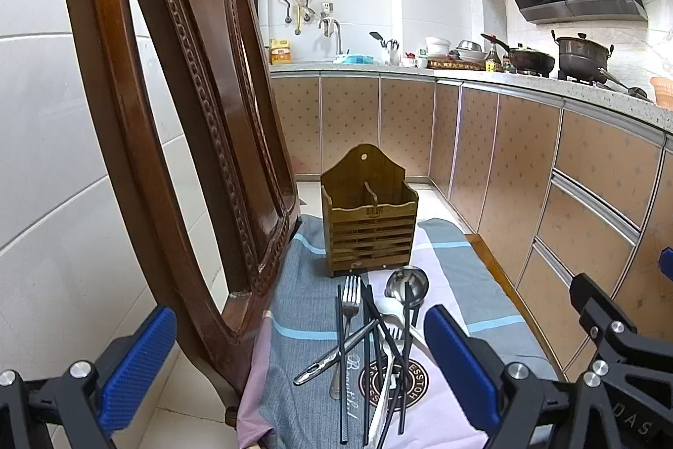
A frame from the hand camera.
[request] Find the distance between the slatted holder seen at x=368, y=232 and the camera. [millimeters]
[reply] 426 mm
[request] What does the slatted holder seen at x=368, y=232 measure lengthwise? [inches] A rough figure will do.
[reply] 8 in
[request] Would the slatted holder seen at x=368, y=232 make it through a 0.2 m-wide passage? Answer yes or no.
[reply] Yes
